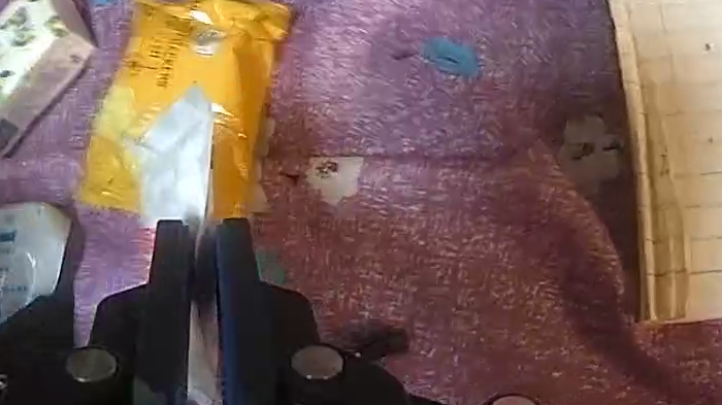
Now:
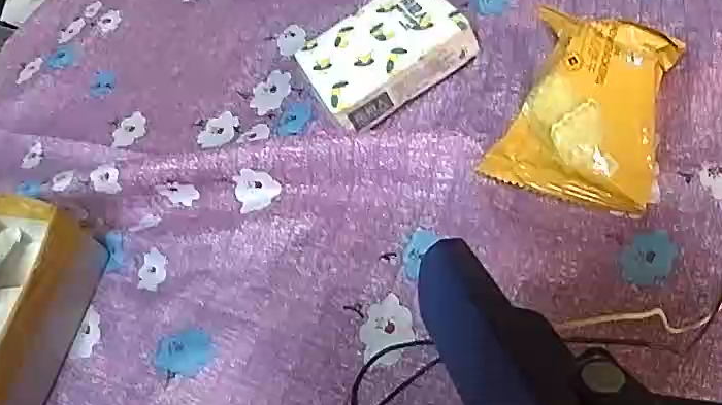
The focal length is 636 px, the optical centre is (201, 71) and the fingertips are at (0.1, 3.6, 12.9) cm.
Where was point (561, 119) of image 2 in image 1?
[125, 135]
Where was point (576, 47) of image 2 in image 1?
[135, 48]
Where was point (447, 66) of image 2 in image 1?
[62, 75]
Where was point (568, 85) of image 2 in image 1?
[129, 94]
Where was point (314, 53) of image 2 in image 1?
out of view
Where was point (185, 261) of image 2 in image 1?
out of view
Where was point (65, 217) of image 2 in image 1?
out of view
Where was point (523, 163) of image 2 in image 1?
[109, 185]
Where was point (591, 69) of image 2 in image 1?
[153, 70]
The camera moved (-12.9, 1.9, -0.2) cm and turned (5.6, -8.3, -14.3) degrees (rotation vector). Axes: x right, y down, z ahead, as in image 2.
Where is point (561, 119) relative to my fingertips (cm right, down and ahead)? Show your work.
Match in image 1: (125, 135)
Lens distortion: too large to triangulate
Depth by eye ≈ 19.9 cm
Right of the camera ≈ 12.8 cm
Down from the camera ≈ 1.7 cm
Offset = (right, down, depth) − fingertips = (12.8, 1.7, 19.9) − (0.1, 3.6, 12.9) = (12.7, -1.9, 7.0) cm
Between the fingers? no
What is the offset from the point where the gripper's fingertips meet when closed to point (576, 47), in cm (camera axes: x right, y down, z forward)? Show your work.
Match in image 1: (135, 48)
Lens distortion: too large to triangulate
Depth by eye ≈ 20.5 cm
Right of the camera ≈ 13.8 cm
Down from the camera ≈ -0.9 cm
Offset = (right, down, depth) − fingertips = (13.8, -0.9, 20.5) − (0.1, 3.6, 12.9) = (13.7, -4.5, 7.6) cm
Between the fingers? no
